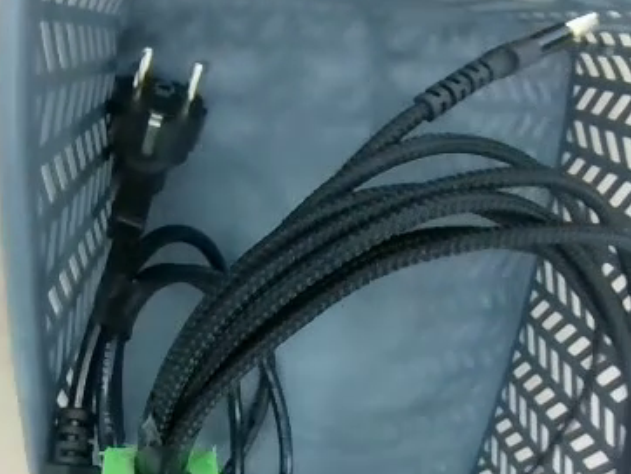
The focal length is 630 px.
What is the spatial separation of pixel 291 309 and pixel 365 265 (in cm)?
1.6

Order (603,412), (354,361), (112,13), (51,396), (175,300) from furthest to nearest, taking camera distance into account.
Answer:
(354,361) > (175,300) > (603,412) > (112,13) > (51,396)

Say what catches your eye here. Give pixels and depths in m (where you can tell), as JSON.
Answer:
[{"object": "braided black cable", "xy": [276, 279]}, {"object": "round plug", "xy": [157, 115], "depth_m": 0.227}]

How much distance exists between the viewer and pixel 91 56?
0.194 m

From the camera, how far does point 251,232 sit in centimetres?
28.1

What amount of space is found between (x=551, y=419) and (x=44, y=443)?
0.226m

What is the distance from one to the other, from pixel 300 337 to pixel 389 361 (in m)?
0.048

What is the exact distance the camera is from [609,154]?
251 millimetres

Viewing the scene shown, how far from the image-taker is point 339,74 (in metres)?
0.263

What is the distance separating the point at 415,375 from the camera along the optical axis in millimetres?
320

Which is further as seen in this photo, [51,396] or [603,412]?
[603,412]

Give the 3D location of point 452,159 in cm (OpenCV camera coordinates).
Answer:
(6.2, -3.6, 28.2)

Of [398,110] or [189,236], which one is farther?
[398,110]

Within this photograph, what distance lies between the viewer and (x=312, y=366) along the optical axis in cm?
30.9

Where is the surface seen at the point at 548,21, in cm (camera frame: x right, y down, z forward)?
(10.0, -9.4, 25.2)

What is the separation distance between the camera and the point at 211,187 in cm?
27.1

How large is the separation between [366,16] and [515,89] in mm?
75

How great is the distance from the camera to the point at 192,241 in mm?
238
